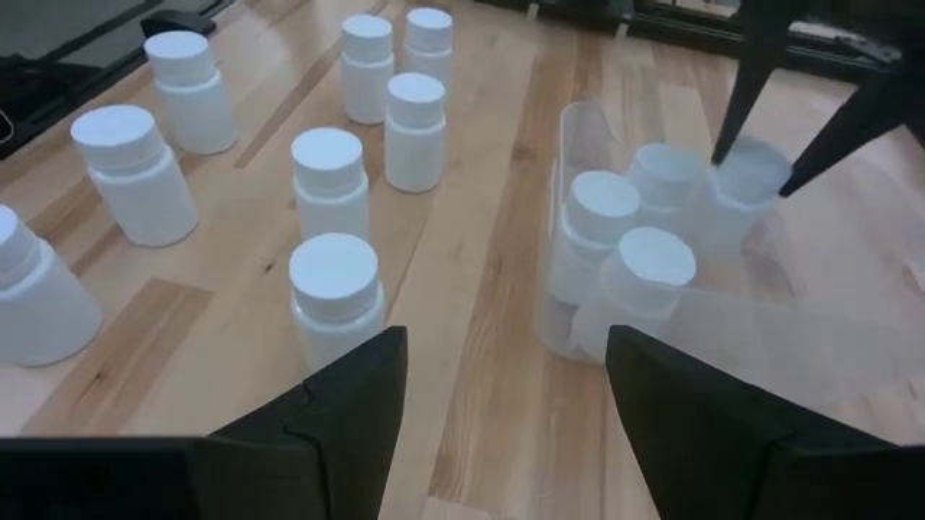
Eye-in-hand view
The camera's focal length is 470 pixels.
If you scatter-plot the objects' pixel coordinates on matplotlib's default y-up axes without inverting them, which of the cap seen at (178,51) or the bottle seen at (133,168) is plotted lower? The cap
For a loop over y counting down from height-1 in top-left-origin pixel coordinates, which is reached first, the bottle seen at (133,168) or the cap seen at (178,51)? The bottle
If someone said the camera shows the cap seen at (178,51) on the gripper's left, would you agree or disagree? Agree
To tow the bottle seen at (133,168) closer to the centre of the photo, which side of it should the rope be tied to, right or left? Right
